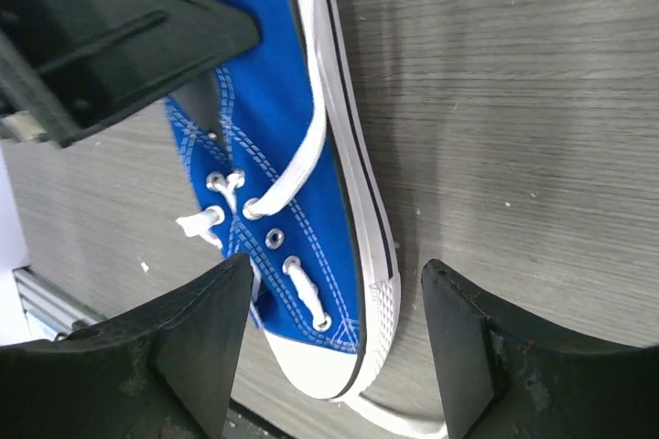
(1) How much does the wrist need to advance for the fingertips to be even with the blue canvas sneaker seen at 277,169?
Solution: 4.8 centimetres
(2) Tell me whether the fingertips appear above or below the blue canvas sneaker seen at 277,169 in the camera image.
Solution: Below
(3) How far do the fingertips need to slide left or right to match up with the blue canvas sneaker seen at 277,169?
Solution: 2.7 centimetres left
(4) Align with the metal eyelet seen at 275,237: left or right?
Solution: Left
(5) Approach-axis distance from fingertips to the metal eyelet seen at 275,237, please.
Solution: 3.3 centimetres
